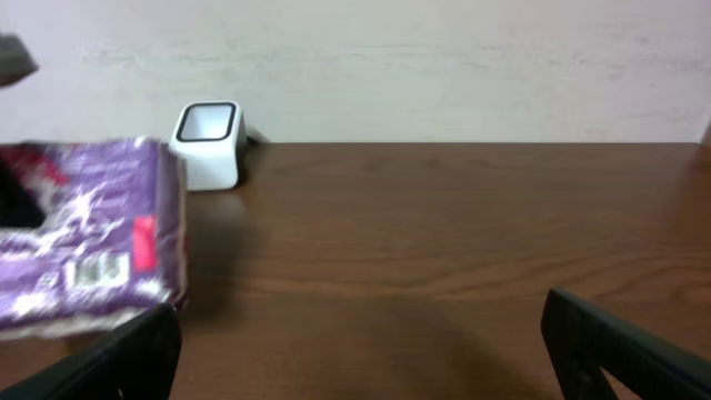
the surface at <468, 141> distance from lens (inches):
23.7
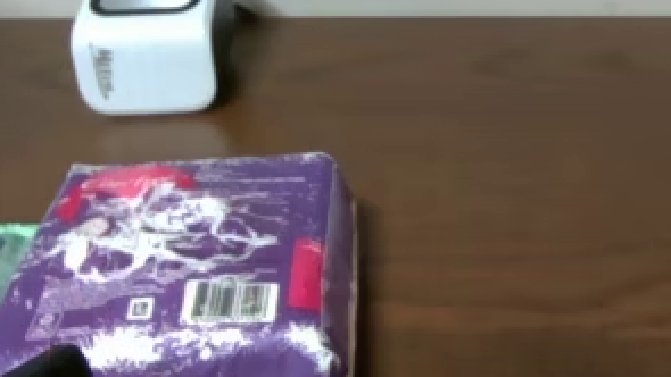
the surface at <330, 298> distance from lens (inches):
10.9
